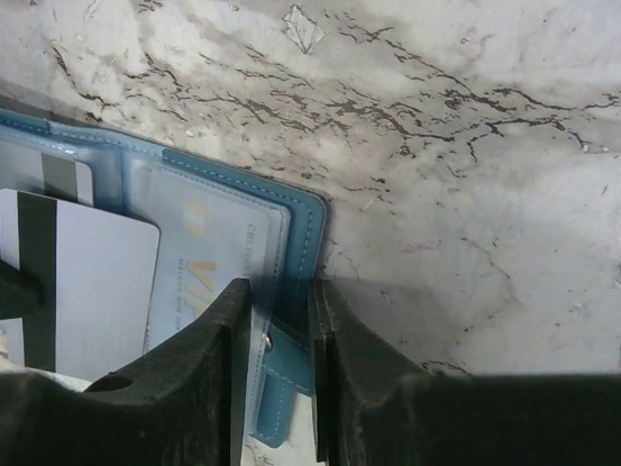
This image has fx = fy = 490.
Q: Please estimate how far the striped card near 57,176 lies from the held card near 89,282.
(A) 26 mm
(B) 11 mm
(C) 41 mm
(D) 17 mm
A: C
Q: how much deeper in the frame is the striped card near 57,176 than the surface at 213,29
A: 28 mm.
Q: How far does the surface at 228,310 sit from the surface at 197,155?
(A) 61 mm
(B) 36 mm
A: A
Q: Depth estimate for the held card near 89,282, please.
(A) 112 mm
(B) 179 mm
A: B
